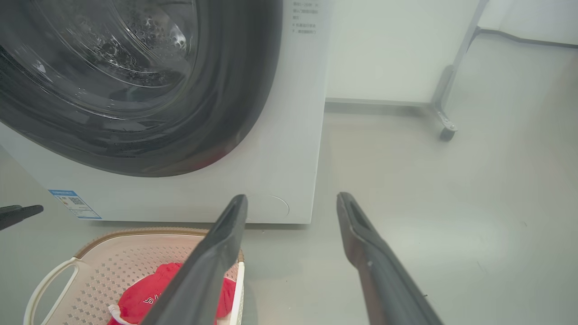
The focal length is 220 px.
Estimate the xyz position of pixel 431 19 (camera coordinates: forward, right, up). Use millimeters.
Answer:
(778, 509, 577)

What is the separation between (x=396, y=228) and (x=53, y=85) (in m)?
0.746

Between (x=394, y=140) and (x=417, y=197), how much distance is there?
28.8 centimetres

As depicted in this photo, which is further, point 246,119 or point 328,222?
point 328,222

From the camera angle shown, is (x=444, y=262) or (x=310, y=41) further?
(x=444, y=262)

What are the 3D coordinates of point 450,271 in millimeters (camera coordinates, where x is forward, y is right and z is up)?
(506, 372, -212)

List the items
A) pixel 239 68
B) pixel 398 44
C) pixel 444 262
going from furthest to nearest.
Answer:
pixel 398 44, pixel 444 262, pixel 239 68

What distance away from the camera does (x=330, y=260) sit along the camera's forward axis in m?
0.520

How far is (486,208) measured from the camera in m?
0.624

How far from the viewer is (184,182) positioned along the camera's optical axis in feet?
1.514

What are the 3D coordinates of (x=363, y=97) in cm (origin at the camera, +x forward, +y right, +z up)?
(101.3, 33.9, 37.4)

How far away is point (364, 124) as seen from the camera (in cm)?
95.5

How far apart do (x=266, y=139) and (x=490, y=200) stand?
695 mm

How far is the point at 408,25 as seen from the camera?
79.5 centimetres

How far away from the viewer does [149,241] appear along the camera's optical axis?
0.433 metres

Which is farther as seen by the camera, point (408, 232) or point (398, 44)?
point (398, 44)

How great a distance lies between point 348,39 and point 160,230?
35.11 inches

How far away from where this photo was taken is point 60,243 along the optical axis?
0.564 m

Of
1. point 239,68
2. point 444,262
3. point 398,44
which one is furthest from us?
point 398,44

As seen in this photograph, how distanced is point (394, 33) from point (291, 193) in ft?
2.515

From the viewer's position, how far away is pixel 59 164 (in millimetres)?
432

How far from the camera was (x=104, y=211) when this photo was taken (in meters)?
0.542

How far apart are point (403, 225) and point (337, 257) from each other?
0.219 m
